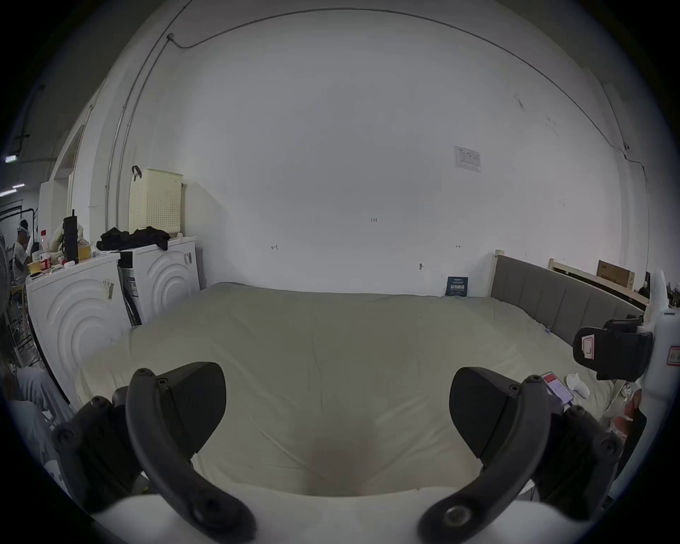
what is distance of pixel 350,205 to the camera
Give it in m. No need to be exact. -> 1.20 meters
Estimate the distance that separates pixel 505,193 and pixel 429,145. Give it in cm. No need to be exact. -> 70 centimeters
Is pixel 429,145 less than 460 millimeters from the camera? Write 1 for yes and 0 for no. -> 0
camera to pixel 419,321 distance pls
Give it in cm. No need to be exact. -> 88 centimeters
